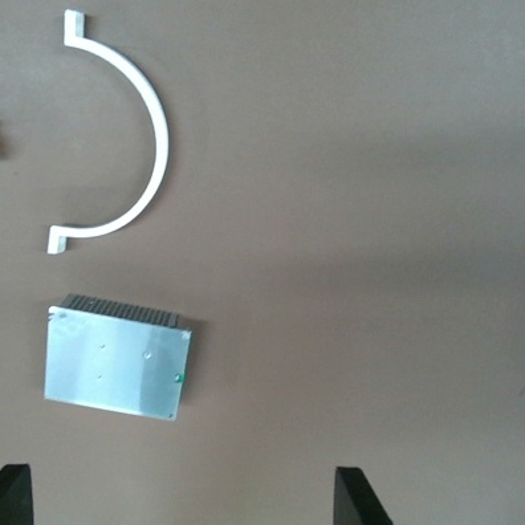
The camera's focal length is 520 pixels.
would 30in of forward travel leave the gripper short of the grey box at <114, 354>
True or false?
False.

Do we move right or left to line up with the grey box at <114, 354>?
Left.

